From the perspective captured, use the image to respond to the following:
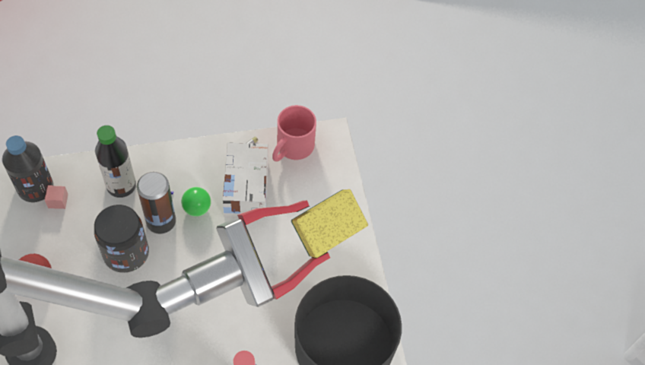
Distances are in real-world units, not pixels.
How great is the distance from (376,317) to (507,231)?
3.821ft

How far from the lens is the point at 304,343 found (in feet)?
4.88

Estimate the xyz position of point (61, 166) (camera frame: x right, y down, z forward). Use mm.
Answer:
(-477, -28, 1638)

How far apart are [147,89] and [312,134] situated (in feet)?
4.21

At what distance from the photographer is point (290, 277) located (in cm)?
139.2

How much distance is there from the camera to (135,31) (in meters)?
2.89

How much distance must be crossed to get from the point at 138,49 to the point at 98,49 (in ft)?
0.41

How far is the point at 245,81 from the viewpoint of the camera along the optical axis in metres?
2.81

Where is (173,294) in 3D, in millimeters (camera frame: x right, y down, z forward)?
(-217, 163, 1304)

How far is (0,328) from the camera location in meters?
1.30

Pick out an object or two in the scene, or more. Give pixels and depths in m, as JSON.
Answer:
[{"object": "bottle", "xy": [27, 169], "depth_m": 1.511}]

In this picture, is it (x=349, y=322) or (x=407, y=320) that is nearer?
(x=349, y=322)

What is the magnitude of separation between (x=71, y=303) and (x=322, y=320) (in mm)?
449

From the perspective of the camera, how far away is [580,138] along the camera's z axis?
2.76 m

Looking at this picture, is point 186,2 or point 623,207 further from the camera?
point 186,2

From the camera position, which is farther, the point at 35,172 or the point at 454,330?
the point at 454,330

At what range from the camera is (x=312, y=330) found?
1500 millimetres

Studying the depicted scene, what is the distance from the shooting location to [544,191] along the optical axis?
2664mm
